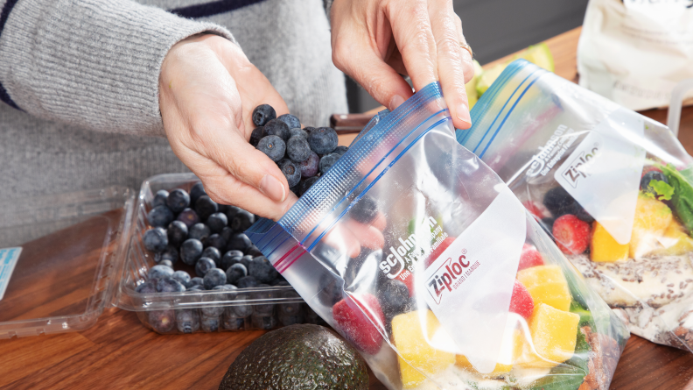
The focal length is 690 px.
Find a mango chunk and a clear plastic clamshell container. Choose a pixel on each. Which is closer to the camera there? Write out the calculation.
Mango chunk: pixel (417, 348), depth ≈ 37.3 cm
Clear plastic clamshell container: pixel (199, 301), depth ≈ 44.3 cm
Depths: 37.3 < 44.3
Closer to the camera: mango chunk
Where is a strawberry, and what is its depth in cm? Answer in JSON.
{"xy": [360, 321], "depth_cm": 38.9}
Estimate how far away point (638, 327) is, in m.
0.43
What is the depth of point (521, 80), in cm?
47.6
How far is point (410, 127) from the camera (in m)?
0.39
